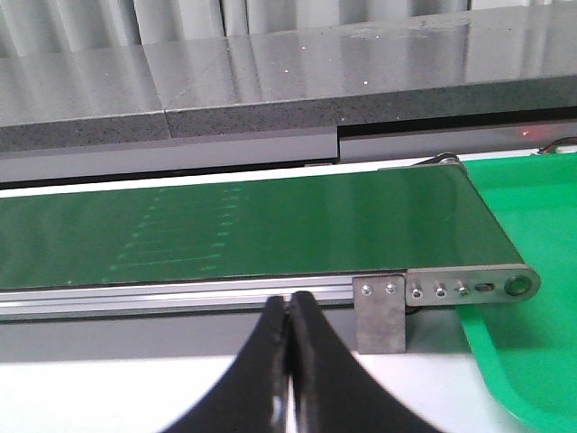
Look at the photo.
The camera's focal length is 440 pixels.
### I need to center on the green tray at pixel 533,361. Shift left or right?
Right.

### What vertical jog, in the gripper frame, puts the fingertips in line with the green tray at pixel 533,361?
12.9 centimeters down.

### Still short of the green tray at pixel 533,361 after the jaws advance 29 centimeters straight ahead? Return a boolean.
False

